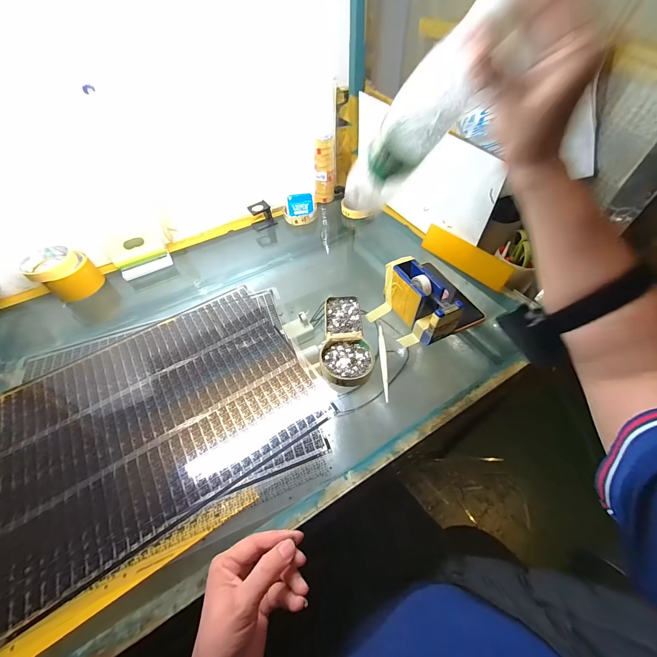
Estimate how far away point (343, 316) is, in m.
0.478
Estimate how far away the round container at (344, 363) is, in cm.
43.5
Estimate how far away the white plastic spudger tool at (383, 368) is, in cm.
44.1
